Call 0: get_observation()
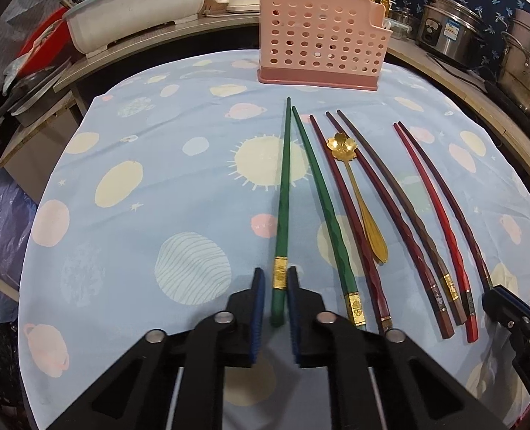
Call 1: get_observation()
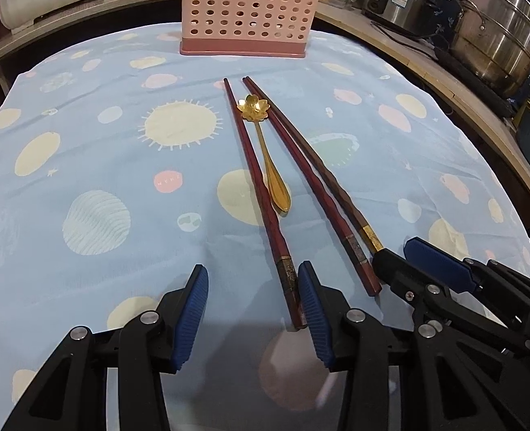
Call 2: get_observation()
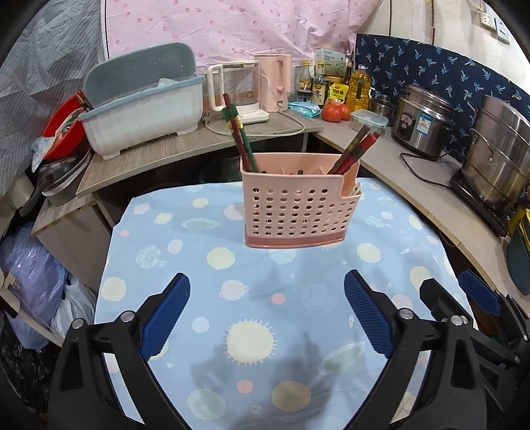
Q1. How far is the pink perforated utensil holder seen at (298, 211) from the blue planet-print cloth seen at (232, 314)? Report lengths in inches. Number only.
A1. 6.9

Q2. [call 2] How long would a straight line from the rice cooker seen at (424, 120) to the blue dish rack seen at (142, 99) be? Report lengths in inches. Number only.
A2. 35.5

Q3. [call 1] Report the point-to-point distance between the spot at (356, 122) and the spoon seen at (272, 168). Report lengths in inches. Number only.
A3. 4.8

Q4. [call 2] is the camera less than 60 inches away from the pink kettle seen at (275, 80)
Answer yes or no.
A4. Yes.

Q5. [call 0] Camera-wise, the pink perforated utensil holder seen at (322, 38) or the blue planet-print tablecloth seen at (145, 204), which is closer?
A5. blue planet-print tablecloth

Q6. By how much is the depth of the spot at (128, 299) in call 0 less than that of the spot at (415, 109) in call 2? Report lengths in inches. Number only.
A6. 15.6

